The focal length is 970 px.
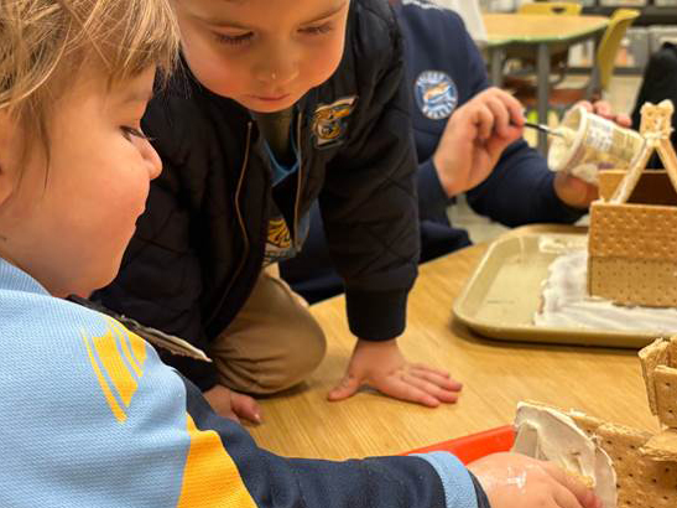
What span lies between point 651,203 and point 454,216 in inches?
109

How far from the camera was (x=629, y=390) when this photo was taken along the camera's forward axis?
2.90 feet

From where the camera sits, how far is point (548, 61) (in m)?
3.78

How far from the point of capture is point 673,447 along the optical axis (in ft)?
1.76

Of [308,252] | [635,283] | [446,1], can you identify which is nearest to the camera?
[635,283]

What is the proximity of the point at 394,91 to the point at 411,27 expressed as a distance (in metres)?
0.69

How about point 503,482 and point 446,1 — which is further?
point 446,1

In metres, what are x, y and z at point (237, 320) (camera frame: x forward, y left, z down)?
(1.03, 0.11, 0.07)

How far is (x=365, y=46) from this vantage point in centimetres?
96

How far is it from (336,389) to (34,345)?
50 cm

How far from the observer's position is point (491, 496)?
61 centimetres

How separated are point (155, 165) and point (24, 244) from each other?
0.09 metres

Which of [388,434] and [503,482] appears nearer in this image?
[503,482]

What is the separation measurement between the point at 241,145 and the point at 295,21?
179 mm

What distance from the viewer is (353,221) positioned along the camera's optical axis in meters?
1.05

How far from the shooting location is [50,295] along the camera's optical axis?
0.51 metres

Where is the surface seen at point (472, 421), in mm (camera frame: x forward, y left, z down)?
(855, -118, 147)

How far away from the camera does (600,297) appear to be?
1051 millimetres

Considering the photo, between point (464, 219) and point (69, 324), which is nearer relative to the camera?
point (69, 324)

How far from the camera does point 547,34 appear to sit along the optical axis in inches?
148

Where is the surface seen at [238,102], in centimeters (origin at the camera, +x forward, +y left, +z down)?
(84, 9, -13)

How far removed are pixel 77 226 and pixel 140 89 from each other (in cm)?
8

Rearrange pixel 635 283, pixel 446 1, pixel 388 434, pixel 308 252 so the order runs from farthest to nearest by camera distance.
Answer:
pixel 446 1 > pixel 308 252 > pixel 635 283 > pixel 388 434
